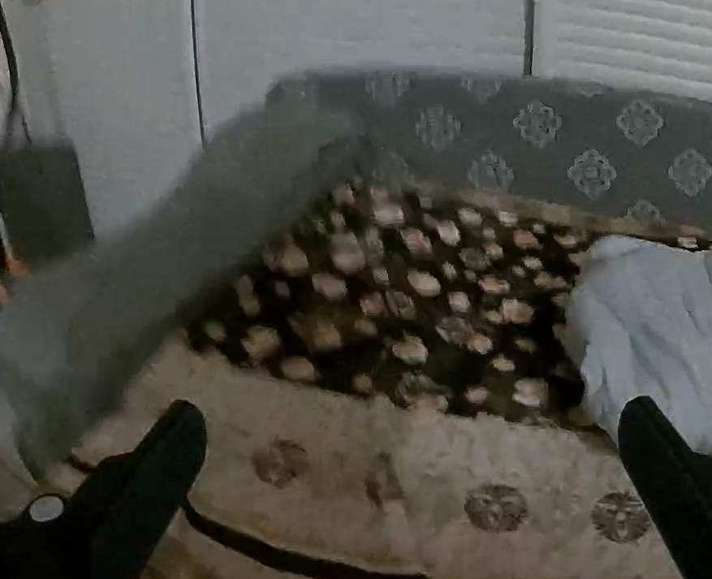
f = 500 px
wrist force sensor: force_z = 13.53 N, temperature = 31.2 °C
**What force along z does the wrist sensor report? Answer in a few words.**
13.53 N

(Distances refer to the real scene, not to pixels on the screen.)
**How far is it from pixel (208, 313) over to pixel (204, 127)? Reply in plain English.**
As the crow flies, pixel (208, 313) to pixel (204, 127) is 97.5 cm.

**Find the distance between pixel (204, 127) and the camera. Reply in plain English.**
The distance between the lens and pixel (204, 127) is 134.3 cm.

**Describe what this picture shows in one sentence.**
Two dark gripper fingers face patterned fabrics, with a pale crumpled cloth on the right, a blurry grey-green shape on the left and a grey patterned backrest or headboard behind.

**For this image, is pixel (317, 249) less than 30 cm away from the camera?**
no

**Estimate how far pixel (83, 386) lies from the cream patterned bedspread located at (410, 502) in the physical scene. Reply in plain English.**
Pixel (83, 386) lies at a distance from the cream patterned bedspread located at (410, 502) of about 30.1 cm.

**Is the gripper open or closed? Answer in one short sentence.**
The gripper is open.

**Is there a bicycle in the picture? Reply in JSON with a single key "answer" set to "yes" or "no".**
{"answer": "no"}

